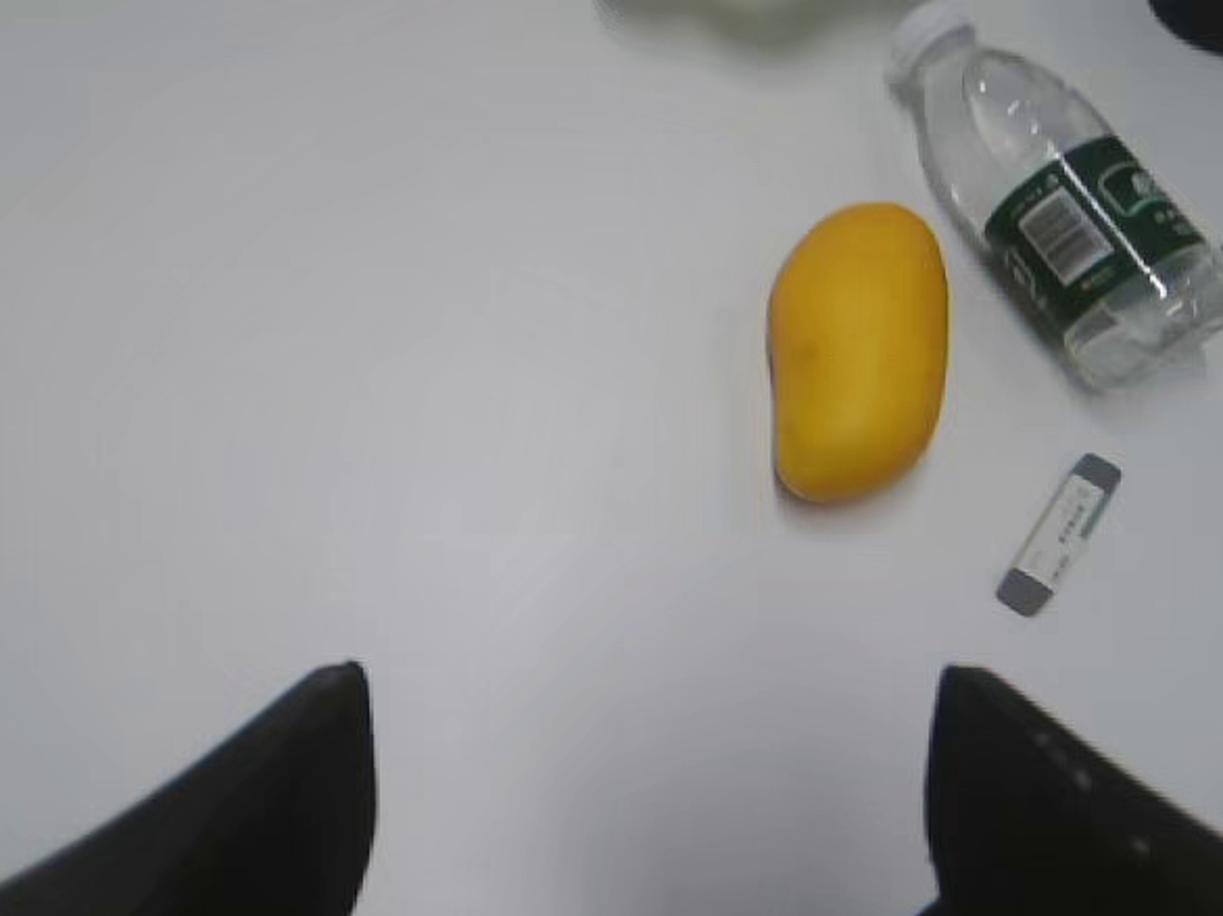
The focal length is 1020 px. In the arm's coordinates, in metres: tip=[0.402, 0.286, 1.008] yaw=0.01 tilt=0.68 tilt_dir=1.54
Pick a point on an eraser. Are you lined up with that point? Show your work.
Eraser: at (1057, 535)
Going straight down, the gripper lands at: (608, 782)
Offset right in the picture ≈ 0.161 m
Offset up in the picture ≈ 0.088 m
Picture right, in the arm's axes = (cos(yaw), sin(yaw)) = (cos(0.01), sin(0.01)) = (1.000, 0.010)
Picture up, in the arm's axes = (-sin(yaw), cos(yaw)) = (-0.010, 1.000)
Move = offset right · picture right + offset up · picture up = 0.161 · (1.000, 0.010) + 0.088 · (-0.010, 1.000) = (0.160, 0.090) m
New position = tip + move = (0.402, 0.286) + (0.160, 0.090) = (0.562, 0.376) m
Length of the move = √(0.160² + 0.090²) = 0.184 m
Lined up (within 0.02 m)? 0.184 ≥ 0.02, so no
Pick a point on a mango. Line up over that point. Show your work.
Mango: at (860, 351)
Going straight down, the gripper lands at: (608, 782)
Offset right in the picture ≈ 0.083 m
Offset up in the picture ≈ 0.142 m
Picture right, in the arm's axes = (cos(yaw), sin(yaw)) = (cos(0.01), sin(0.01)) = (1.000, 0.010)
Picture up, in the arm's axes = (-sin(yaw), cos(yaw)) = (-0.010, 1.000)
Move = offset right · picture right + offset up · picture up = 0.083 · (1.000, 0.010) + 0.142 · (-0.010, 1.000) = (0.082, 0.143) m
New position = tip + move = (0.402, 0.286) + (0.082, 0.143) = (0.484, 0.429) m
Length of the move = √(0.082² + 0.143²) = 0.165 m
Lined up to begin with (within 0.02 m)? 0.165 ≥ 0.02, so no
